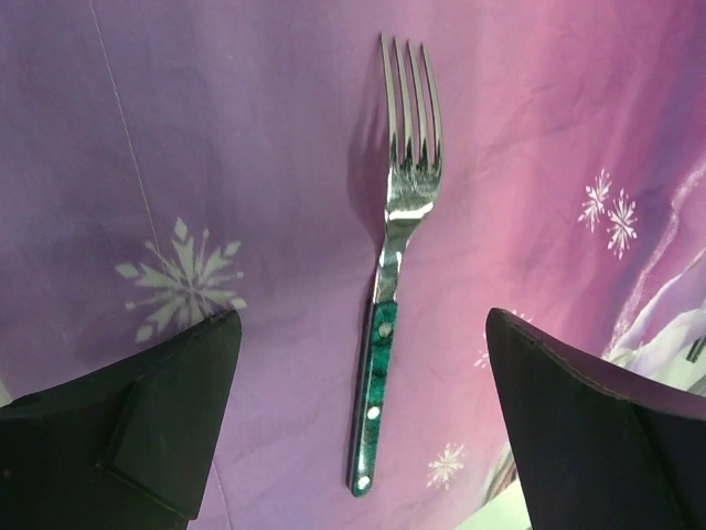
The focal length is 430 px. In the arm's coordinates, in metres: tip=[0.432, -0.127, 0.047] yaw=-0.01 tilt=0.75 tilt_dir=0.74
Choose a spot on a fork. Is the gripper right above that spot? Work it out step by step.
Fork: pixel (415, 171)
Where the gripper would land: (327, 295)
Gap right in the picture ≈ 0.035 m
Gap up in the picture ≈ 0.046 m
Picture right, in the arm's axes = (cos(yaw), sin(yaw)) = (cos(-0.01), sin(-0.01)) = (1.000, -0.010)
Picture up, in the arm's axes = (-sin(yaw), cos(yaw)) = (0.010, 1.000)
Move = gap right × picture right + gap up × picture up = 0.035 × (1.000, -0.010) + 0.046 × (0.010, 1.000) = (0.035, 0.046) m
Target = tip + move = (0.432, -0.127) + (0.035, 0.046) = (0.467, -0.081) m
Length of the move = √(0.035² + 0.046²) = 0.058 m
Lined up (within 0.02 m)? 0.058 ≥ 0.02, so no
